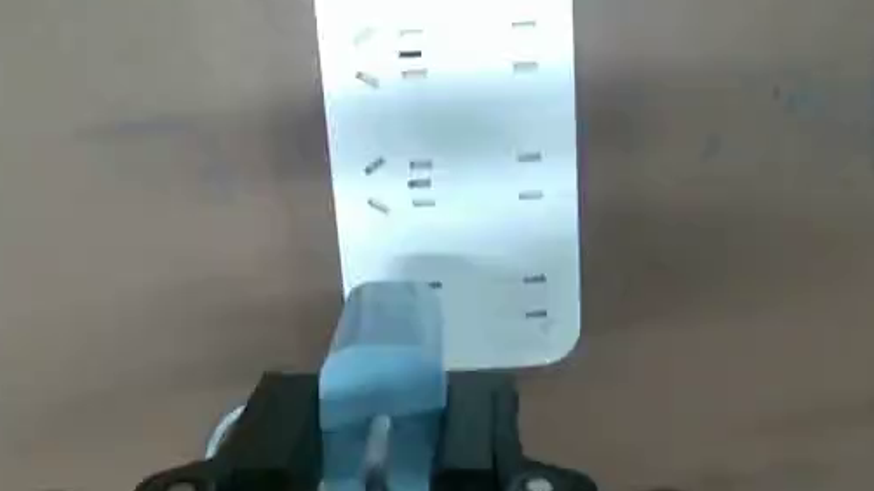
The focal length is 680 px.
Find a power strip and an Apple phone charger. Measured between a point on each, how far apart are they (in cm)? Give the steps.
Power strip: at (439, 68), depth ≈ 22.3 cm
Apple phone charger: at (383, 373), depth ≈ 13.3 cm
Difference across the image ≈ 7.8 cm
Depth difference = 22.3 - 13.3 = 9.0 cm
Total distance = √(difference across the image² + depth difference²) = √(7.8² + 9.0²) = 11.9 cm
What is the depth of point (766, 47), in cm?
23.1
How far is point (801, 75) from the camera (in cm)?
23.3
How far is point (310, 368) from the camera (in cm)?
26.0
